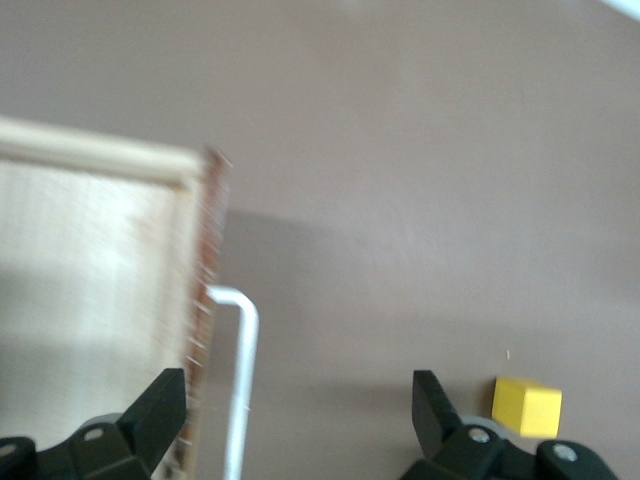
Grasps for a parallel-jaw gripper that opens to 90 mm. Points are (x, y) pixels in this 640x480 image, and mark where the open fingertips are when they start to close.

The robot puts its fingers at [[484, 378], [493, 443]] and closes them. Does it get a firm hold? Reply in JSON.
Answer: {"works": false, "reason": "misses"}

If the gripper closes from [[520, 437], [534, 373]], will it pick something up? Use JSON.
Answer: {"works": true}

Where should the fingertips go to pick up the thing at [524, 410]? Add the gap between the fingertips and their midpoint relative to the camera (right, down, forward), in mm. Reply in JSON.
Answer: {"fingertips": [[513, 443], [531, 367]], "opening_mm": 90, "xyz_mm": [233, 187, 448]}

